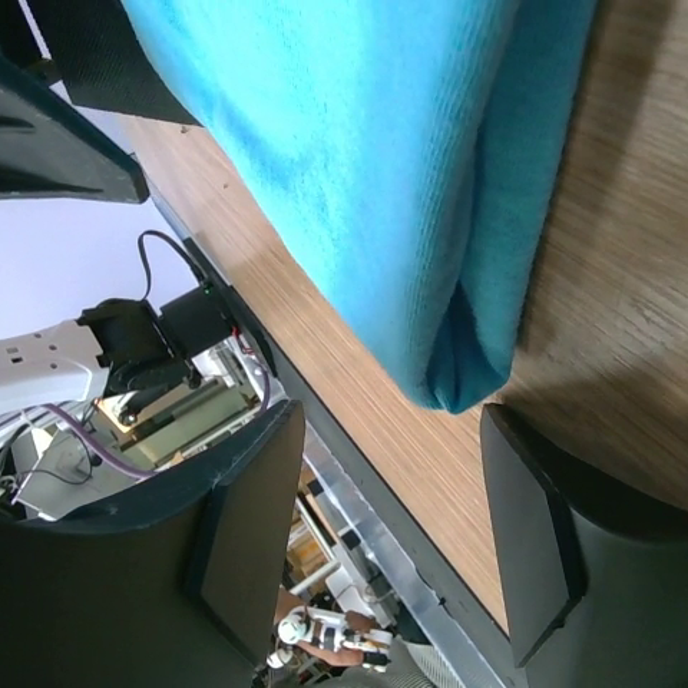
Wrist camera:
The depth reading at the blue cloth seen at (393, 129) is eight centimetres.
